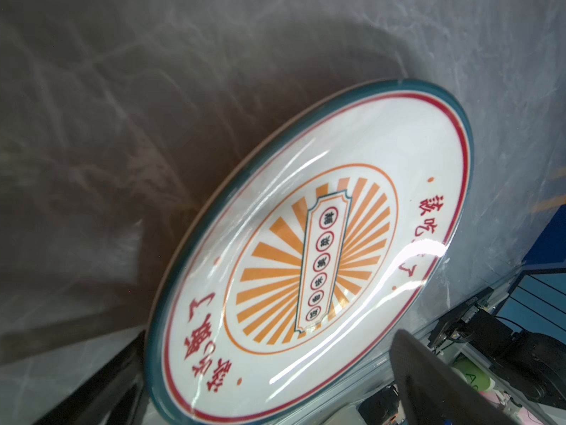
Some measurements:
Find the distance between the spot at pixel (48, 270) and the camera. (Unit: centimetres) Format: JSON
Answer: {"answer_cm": 7.4}
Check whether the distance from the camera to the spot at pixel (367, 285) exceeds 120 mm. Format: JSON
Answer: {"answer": true}
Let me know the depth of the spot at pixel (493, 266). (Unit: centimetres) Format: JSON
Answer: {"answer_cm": 43.3}
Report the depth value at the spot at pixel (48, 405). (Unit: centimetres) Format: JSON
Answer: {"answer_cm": 9.5}
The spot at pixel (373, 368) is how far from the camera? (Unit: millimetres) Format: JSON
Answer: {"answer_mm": 323}
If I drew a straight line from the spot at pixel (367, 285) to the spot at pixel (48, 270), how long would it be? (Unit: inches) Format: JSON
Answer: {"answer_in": 6.9}
